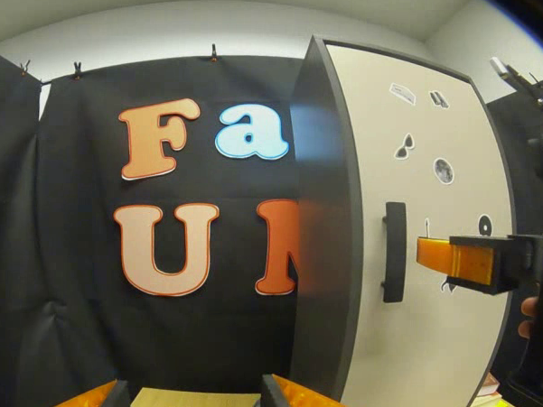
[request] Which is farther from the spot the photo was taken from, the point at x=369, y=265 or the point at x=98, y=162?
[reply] point at x=98, y=162
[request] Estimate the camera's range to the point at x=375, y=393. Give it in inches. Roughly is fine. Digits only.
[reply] 14
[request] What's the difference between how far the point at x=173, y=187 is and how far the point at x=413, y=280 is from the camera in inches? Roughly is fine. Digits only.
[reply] 19
